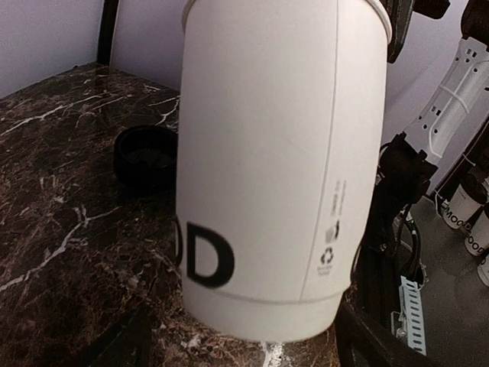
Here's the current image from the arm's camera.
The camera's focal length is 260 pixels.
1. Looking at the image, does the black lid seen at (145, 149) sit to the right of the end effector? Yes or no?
No
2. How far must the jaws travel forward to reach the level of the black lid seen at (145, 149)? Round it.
0.25 meters
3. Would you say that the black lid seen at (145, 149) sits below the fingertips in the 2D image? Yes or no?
No
